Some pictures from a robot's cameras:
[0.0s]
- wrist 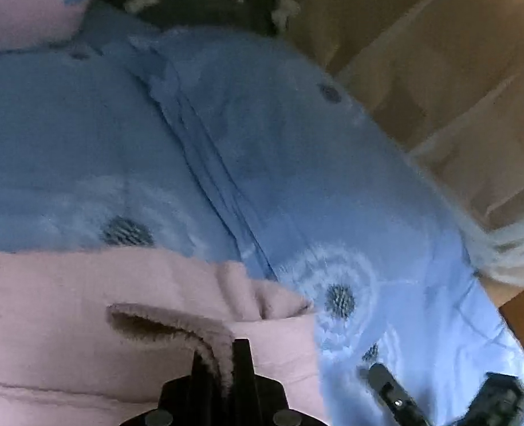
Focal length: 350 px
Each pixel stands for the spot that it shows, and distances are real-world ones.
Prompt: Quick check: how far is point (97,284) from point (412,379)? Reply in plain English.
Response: Somewhere around 38.3 centimeters.

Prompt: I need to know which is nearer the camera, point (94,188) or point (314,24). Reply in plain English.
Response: That's point (94,188).

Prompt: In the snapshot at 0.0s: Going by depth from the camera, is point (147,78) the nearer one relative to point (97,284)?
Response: no

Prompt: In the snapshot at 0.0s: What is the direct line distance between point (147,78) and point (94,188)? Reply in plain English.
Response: roughly 24.5 centimeters

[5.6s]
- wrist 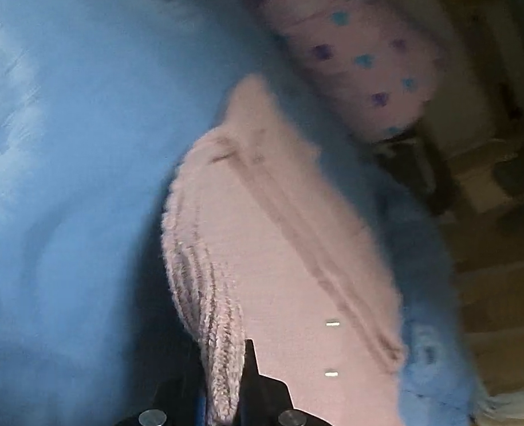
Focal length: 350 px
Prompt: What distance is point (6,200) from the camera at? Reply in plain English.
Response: 13.8 centimeters or so.

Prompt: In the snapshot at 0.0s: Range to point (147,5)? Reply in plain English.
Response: 72.7 centimeters, roughly.

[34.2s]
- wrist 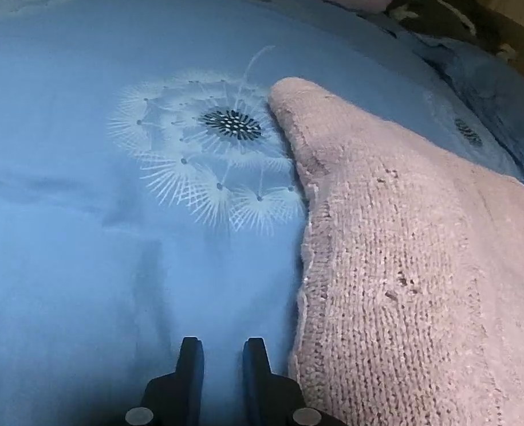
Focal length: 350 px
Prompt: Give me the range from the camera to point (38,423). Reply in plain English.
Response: Estimated at 7.0 centimeters.

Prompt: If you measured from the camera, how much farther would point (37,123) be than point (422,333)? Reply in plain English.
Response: Close to 4.2 centimeters.

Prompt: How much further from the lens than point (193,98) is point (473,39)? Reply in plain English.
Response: Close to 69.7 centimeters.

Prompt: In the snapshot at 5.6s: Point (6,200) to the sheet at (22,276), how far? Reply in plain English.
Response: Around 3.9 centimeters.

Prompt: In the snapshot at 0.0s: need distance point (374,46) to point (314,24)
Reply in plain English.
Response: Close to 20.1 centimeters.

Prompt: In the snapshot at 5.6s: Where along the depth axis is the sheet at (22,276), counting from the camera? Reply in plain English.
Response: Close to 13.1 centimeters.

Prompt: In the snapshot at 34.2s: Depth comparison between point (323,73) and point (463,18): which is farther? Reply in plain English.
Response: Point (463,18) is farther.

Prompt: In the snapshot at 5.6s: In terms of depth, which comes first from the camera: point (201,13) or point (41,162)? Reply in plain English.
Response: Pretty sure it's point (41,162).

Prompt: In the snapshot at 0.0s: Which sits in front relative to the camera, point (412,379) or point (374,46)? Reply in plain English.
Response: Point (412,379) sits closer.

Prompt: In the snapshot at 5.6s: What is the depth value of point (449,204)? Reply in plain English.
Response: About 133.4 centimeters.

